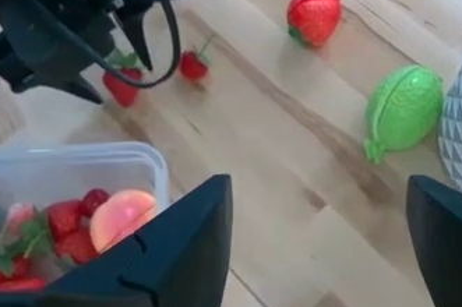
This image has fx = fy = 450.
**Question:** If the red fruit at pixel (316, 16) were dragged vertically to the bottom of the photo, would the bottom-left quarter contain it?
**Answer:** No

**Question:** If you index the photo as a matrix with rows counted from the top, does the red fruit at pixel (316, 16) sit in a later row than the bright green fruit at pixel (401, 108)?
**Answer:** No

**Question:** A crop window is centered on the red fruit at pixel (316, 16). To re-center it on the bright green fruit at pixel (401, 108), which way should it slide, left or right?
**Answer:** Right

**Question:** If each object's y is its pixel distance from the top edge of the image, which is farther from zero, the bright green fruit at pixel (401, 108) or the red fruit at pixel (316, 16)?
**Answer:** The bright green fruit

